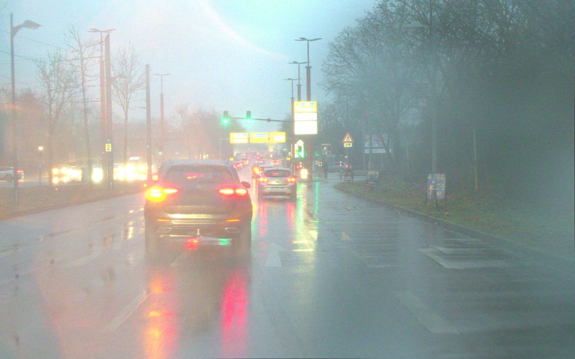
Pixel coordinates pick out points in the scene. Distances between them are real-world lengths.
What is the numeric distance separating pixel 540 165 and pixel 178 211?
1820 centimetres

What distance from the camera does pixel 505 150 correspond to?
45.5 meters

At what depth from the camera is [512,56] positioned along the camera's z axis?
4480 cm

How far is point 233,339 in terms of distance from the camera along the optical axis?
16.7 metres

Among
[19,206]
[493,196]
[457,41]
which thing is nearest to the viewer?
[19,206]

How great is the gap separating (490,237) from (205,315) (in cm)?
728

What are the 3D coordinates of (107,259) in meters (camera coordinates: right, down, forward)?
(-2.87, 1.35, 16.61)

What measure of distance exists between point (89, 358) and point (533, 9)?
3952 centimetres

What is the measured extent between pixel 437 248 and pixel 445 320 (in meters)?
24.1

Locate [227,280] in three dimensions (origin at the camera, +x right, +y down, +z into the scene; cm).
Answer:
(-96, 170, 1688)

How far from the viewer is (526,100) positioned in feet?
145

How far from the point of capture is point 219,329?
16934 mm

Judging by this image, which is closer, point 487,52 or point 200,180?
point 200,180

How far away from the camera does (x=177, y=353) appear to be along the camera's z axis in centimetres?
1671

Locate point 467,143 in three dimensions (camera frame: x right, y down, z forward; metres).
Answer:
(8.93, -1.56, 50.24)

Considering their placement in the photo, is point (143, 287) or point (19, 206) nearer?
point (143, 287)

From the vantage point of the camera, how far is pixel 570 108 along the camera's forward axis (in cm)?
3704

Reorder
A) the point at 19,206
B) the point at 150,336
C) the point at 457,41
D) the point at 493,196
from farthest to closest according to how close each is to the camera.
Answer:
the point at 457,41 → the point at 493,196 → the point at 19,206 → the point at 150,336

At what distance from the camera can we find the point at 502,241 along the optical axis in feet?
67.1

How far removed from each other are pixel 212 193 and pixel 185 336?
2367 mm

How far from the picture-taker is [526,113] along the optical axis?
44.1m

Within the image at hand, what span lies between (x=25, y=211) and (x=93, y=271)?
1403 cm

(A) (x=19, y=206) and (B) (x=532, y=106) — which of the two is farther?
(B) (x=532, y=106)
